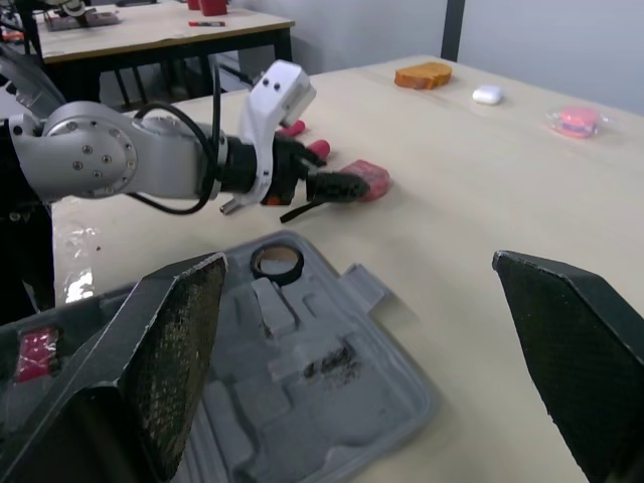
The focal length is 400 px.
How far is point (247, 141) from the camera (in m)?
0.34
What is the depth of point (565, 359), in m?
0.07
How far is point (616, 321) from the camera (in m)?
0.06
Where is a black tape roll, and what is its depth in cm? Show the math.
Position in the image: (274, 251)
Opposite edges: (252, 255), (302, 270)
Span in pixels = √((302 - 252)² + (270 - 255)²) = 52 px
Physical span ≈ 4.6 cm
Distance = focal length · physical span / span in pixels = 400 · 4.6 / 52 = 35.4 cm
